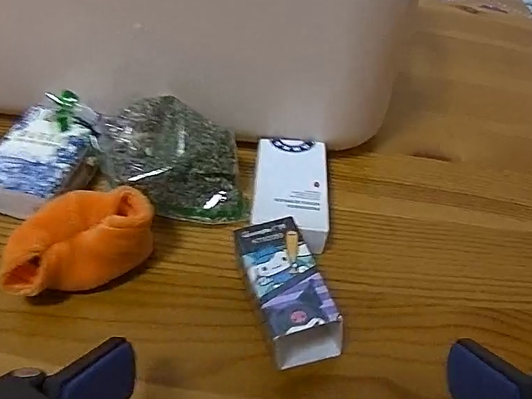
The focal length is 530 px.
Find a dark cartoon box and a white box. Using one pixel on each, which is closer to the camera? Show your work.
Dark cartoon box: pixel (292, 292), depth ≈ 17.5 cm
White box: pixel (292, 187), depth ≈ 22.7 cm
Comparison: 17.5 < 22.7
Closer: dark cartoon box
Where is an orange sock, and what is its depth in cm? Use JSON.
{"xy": [78, 243], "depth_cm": 18.5}
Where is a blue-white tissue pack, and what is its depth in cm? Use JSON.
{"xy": [36, 166], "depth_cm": 21.3}
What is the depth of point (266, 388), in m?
0.174
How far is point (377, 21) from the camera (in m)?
0.206
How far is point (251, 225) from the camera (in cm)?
20.9
